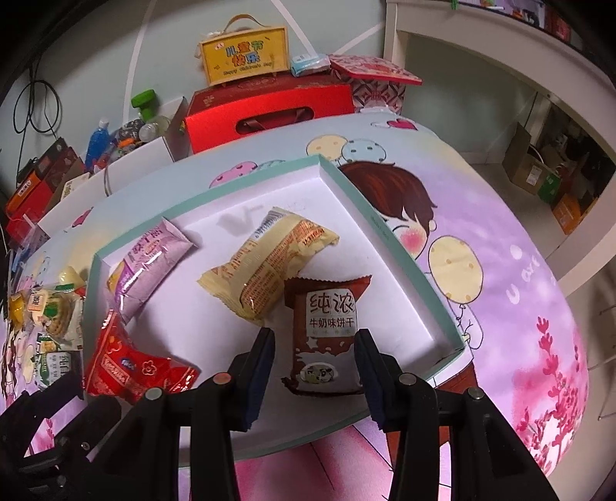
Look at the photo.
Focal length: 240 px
Is a purple packet in the frame? Answer yes or no. Answer: yes
i need the depth for the red packet
(Use "skip" if it's out of view.) Answer: 0.117 metres
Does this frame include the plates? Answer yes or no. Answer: no
Check whether the camera can see a brown biscuit packet. Answer yes or no. Answer: yes
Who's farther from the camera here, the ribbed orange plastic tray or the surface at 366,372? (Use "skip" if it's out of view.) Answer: skip
